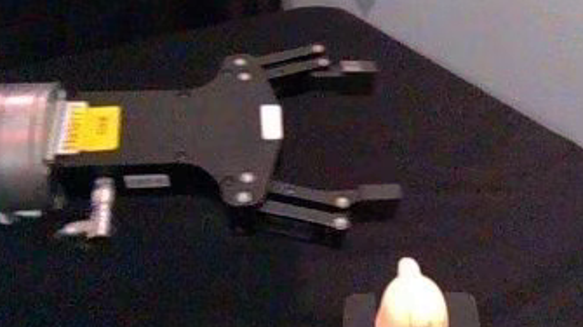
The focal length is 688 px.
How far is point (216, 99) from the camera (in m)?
0.32
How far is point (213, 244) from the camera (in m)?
0.45
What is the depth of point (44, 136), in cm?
28.4
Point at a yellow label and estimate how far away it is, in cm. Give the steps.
Location: (87, 129)
Opposite edges: (65, 127), (120, 133)
Size in pixels = √((120 - 65)² + (133 - 127)²) = 55 px
True size ≈ 2.4 cm
Distance from the camera = focal length × true size / size in pixels = 688 × 2.4 / 55 = 30.0 cm
